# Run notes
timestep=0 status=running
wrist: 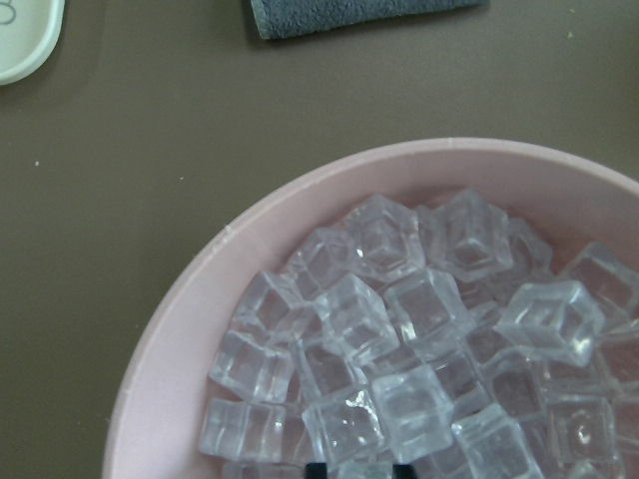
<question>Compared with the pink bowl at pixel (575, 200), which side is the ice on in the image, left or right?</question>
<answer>Left.</answer>
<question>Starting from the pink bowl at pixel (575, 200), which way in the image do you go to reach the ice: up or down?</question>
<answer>Down.</answer>
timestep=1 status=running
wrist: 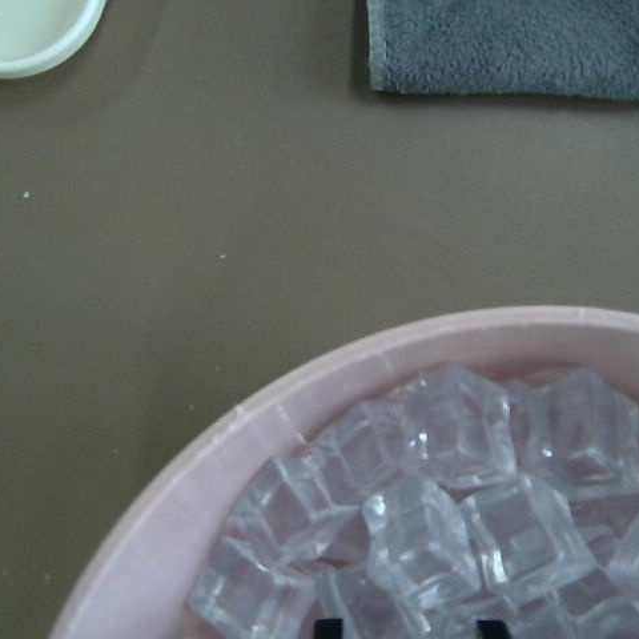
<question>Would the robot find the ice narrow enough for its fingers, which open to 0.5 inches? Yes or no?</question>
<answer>No.</answer>
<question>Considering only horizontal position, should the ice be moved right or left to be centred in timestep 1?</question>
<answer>Left.</answer>
